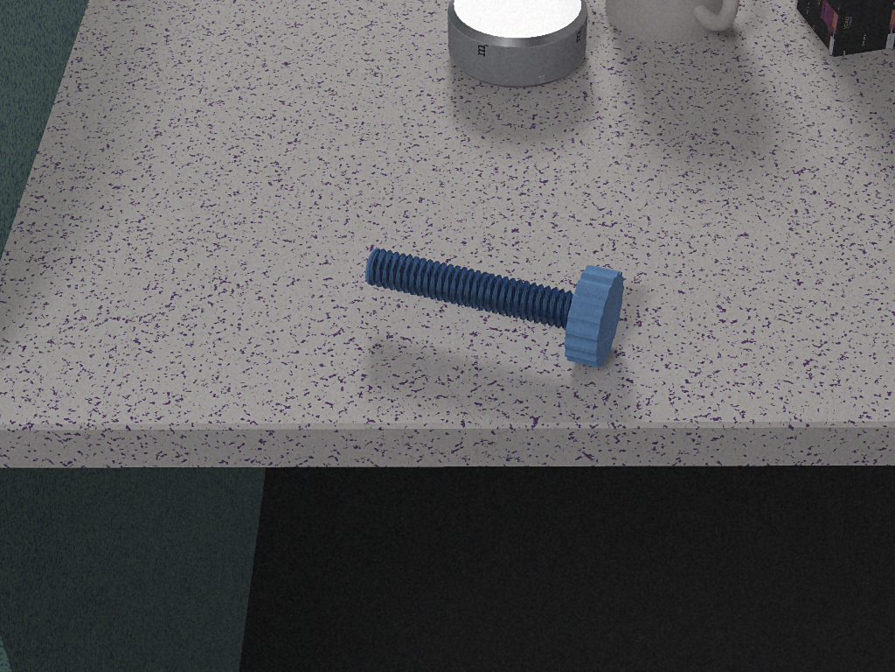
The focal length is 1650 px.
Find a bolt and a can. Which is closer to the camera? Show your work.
Bolt: pixel (514, 298), depth: about 80.7 cm
Can: pixel (516, 39), depth: about 97.4 cm
Depths: 80.7 < 97.4
Closer: bolt
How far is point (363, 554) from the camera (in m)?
1.837
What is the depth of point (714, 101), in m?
0.983
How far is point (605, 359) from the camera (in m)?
0.813
